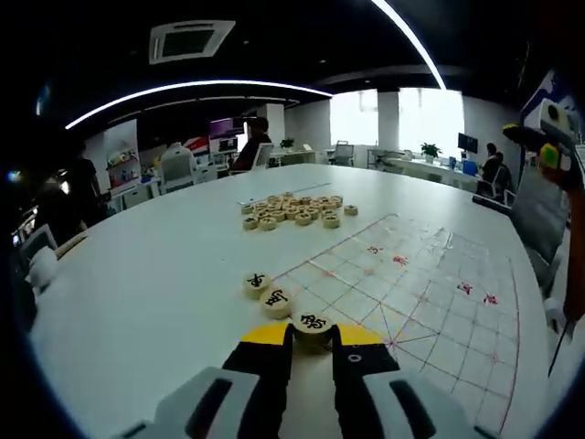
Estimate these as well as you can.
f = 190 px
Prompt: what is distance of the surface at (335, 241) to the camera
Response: 25.4 centimeters.

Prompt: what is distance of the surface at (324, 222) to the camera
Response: 29.5 centimeters.

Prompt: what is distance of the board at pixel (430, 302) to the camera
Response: 14.3 centimeters.

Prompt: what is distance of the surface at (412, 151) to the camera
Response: 382.5 centimeters.

